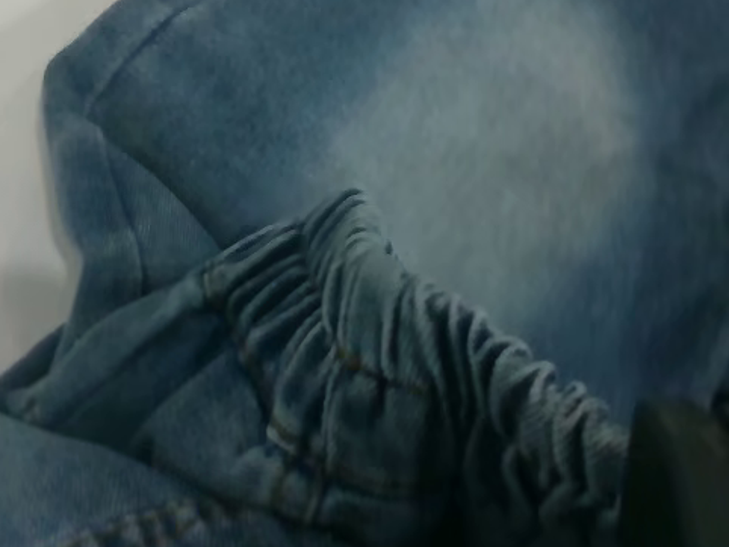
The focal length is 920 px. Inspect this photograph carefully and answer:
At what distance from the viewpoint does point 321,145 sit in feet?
1.003

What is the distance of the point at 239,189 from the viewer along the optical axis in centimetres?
29.5

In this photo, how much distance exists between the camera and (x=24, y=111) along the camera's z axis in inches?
12.08

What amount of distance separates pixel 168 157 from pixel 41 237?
49 mm

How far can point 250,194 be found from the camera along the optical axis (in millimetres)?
295

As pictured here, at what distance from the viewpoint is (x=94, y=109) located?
0.985 ft

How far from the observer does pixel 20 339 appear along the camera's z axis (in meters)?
0.293

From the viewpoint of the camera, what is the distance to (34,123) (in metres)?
0.307

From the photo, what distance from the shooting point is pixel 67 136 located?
0.981ft

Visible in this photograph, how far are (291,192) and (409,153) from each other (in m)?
0.044

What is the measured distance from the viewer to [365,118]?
312 mm

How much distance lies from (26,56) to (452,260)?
15.8 centimetres

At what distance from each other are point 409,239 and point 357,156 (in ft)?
0.108

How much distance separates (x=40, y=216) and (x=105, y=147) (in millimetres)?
32

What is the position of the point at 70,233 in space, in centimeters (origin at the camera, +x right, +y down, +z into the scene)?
(-9.4, -1.3, 29.7)

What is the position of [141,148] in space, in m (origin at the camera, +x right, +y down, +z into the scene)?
(-0.072, -0.040, 0.297)

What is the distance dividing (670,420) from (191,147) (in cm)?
20.7

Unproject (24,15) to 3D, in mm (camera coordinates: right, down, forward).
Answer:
(-114, -87, 312)
